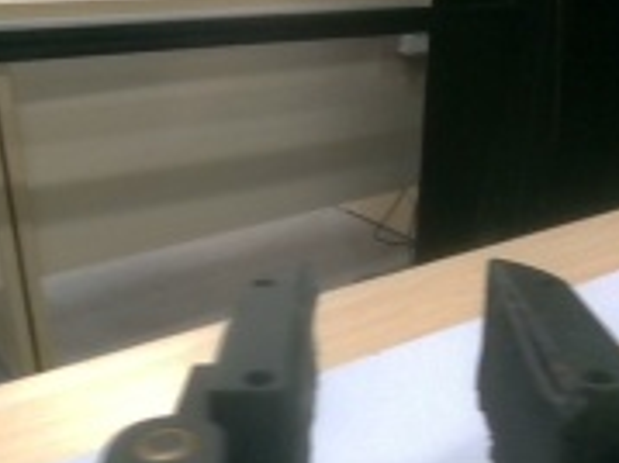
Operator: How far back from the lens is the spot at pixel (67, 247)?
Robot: 1.41 m.
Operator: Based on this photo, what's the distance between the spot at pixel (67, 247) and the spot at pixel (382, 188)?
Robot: 0.77 m.
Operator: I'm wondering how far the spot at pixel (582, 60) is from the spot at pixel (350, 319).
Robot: 1.20 m.
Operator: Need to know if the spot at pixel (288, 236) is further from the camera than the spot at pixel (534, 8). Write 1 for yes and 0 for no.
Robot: 1
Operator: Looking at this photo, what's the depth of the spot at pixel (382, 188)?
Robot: 1.83 m.
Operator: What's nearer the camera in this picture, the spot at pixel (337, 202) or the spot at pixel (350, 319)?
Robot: The spot at pixel (350, 319).
